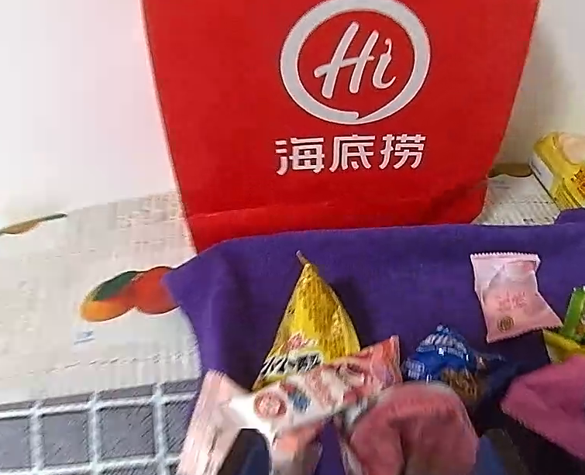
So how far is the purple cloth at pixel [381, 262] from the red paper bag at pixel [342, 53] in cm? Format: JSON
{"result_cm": 14.4}
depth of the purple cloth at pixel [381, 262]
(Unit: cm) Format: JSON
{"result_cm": 32.1}
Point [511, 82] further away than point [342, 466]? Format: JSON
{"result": true}
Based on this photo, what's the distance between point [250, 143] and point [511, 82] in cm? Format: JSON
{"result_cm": 16.9}
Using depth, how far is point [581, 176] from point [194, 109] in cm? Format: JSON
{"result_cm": 32.8}
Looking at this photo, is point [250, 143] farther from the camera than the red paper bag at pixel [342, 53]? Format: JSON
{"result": true}
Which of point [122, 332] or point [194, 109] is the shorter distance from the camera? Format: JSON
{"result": "point [194, 109]"}
